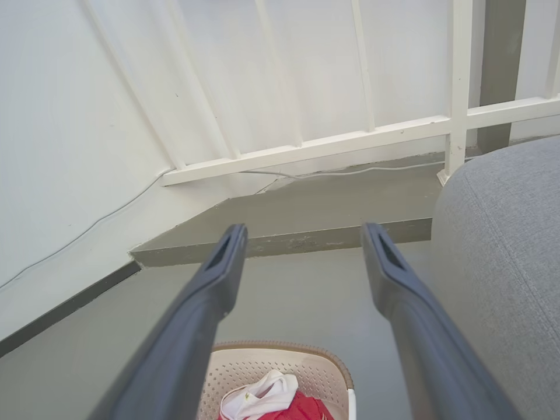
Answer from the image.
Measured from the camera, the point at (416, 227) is 68.1 cm away.
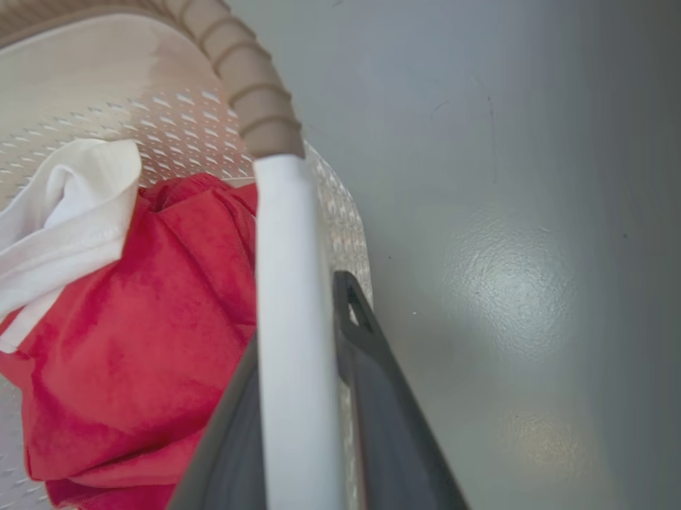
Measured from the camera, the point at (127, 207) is 14.6 cm away.
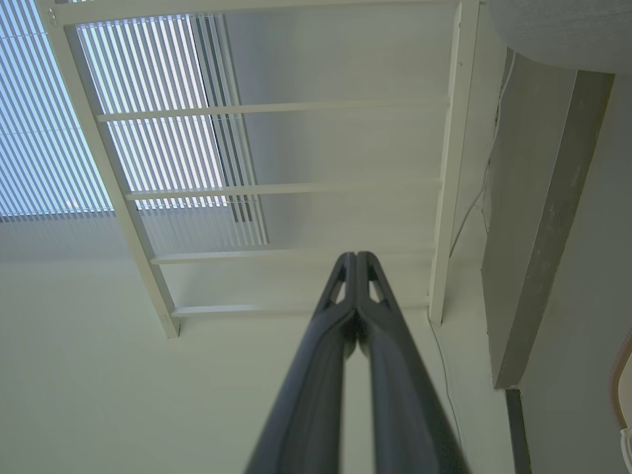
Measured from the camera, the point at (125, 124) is 82.5 cm away.
